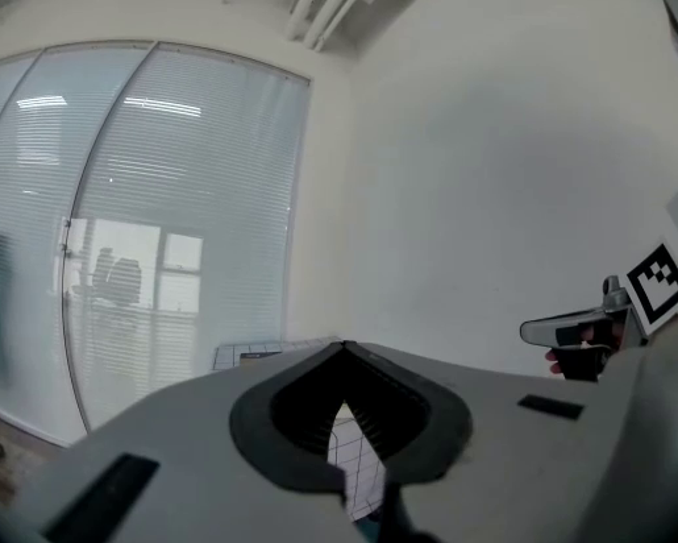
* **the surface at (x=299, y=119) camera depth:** 93.3 centimeters
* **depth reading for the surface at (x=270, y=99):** 84.4 centimeters
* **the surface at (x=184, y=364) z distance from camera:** 72.5 centimeters
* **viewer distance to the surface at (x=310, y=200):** 98.2 centimeters
